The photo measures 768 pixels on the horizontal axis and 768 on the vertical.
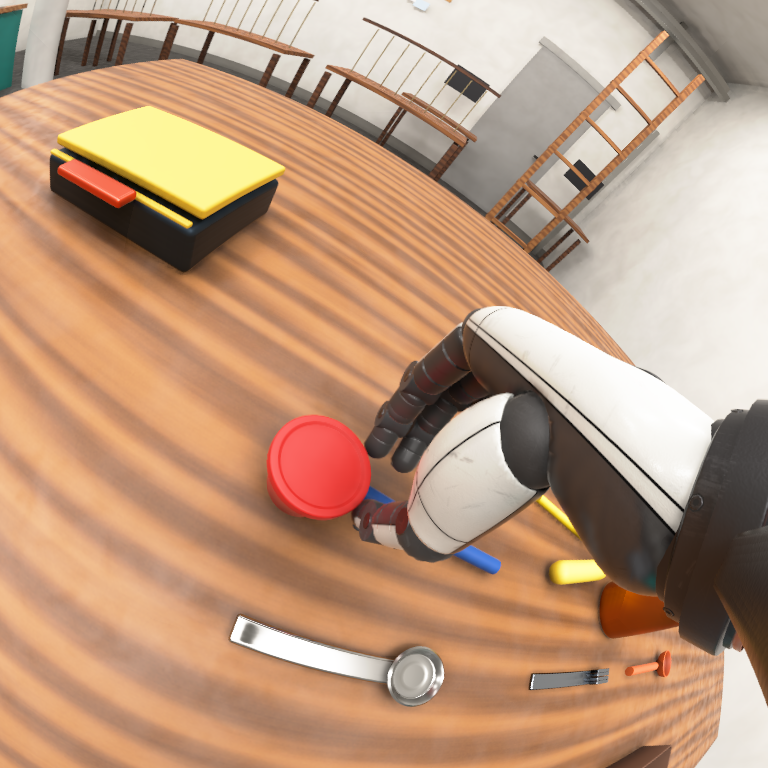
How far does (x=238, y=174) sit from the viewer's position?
289mm

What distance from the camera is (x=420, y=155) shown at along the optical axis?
3.68m

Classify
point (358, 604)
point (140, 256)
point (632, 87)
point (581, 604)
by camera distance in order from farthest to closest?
1. point (632, 87)
2. point (581, 604)
3. point (140, 256)
4. point (358, 604)

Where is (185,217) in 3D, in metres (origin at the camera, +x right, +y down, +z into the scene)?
(-0.177, -0.149, 0.249)

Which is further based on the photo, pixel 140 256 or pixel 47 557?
pixel 140 256

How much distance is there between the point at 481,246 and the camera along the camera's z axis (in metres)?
0.74

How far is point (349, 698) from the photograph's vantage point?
17.3cm

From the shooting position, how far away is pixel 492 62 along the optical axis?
2.59 meters

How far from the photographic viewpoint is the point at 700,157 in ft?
6.20

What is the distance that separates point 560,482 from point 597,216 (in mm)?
4698

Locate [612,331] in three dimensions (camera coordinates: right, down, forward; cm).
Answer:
(192.0, -44.1, 245.1)

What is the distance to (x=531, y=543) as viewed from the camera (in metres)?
0.34

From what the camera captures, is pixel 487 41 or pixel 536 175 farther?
pixel 536 175

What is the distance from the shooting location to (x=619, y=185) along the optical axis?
3154 millimetres

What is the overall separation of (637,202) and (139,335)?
14.277 feet

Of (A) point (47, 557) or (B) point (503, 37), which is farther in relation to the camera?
(B) point (503, 37)

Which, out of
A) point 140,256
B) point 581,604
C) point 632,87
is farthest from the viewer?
point 632,87

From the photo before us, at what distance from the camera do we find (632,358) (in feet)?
6.98

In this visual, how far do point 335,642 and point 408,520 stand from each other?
0.479ft

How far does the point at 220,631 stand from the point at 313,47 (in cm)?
512.7

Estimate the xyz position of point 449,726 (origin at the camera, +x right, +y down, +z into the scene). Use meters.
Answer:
(0.055, 0.286, 0.184)

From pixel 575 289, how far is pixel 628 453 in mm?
3867

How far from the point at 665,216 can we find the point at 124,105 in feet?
12.59
